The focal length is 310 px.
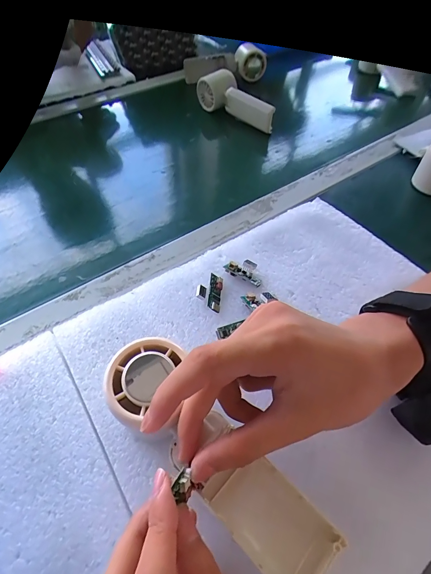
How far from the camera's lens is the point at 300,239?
13.29 inches

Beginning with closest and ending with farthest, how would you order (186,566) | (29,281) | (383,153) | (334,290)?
(186,566) < (334,290) < (29,281) < (383,153)

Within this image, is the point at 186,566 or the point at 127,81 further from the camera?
the point at 127,81

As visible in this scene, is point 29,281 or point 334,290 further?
point 29,281

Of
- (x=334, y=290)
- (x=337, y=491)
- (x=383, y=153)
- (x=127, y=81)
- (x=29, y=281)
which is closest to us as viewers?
(x=337, y=491)

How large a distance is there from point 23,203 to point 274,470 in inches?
17.74

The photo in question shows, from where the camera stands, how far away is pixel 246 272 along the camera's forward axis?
0.298m

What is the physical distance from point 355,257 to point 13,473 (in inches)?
13.56

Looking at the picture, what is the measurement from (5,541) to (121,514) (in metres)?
0.068

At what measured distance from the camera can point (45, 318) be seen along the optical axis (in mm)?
311

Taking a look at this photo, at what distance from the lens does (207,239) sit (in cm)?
38.2

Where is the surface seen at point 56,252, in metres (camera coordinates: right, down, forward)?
(-0.191, -0.042, 0.371)

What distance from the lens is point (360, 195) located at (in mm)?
439

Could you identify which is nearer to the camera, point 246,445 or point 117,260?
point 246,445

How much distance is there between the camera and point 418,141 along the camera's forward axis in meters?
0.545

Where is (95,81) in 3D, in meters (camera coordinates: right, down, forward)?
(-0.248, -0.425, 0.637)

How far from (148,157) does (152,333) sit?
0.710 m

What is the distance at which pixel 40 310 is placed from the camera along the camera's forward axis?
1.039 feet

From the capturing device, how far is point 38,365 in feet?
0.809

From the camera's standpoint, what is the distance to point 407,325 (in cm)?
20.2

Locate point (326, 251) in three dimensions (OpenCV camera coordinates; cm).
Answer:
(11.8, -3.7, 32.9)

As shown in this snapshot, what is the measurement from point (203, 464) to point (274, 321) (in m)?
0.086

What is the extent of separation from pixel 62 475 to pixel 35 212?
1.125 feet
